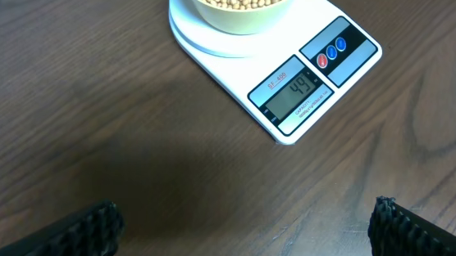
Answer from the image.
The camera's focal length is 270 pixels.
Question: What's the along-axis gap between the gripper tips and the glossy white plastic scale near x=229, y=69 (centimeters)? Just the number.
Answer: 18.3

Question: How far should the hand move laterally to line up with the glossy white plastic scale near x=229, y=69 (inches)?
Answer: left: 0.7

